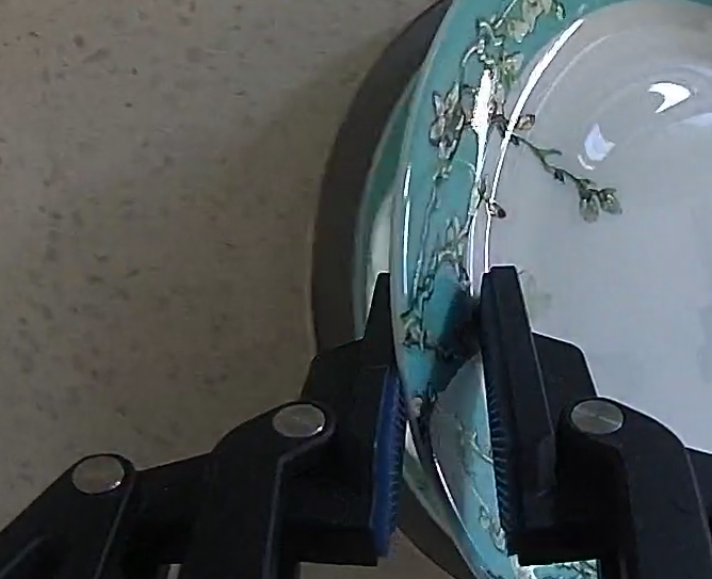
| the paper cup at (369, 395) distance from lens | not found |
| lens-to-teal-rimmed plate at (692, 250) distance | 164 millimetres |
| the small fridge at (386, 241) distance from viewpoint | small fridge not visible |
